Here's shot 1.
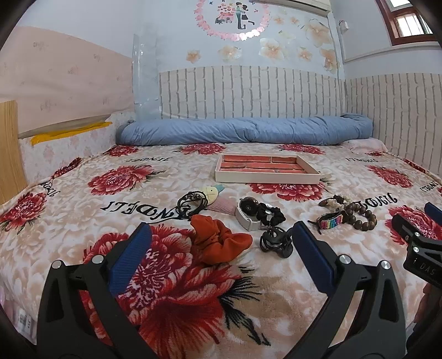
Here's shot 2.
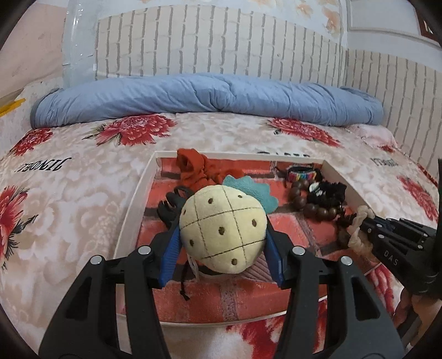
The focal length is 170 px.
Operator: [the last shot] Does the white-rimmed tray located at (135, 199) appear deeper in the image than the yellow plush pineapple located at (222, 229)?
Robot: yes
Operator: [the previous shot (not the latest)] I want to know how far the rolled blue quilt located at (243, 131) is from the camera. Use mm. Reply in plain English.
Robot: About 1059mm.
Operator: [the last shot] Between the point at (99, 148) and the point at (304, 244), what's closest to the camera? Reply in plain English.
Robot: The point at (304, 244) is nearer.
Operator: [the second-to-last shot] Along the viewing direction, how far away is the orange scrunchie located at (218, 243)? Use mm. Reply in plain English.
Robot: I'd say 221mm.
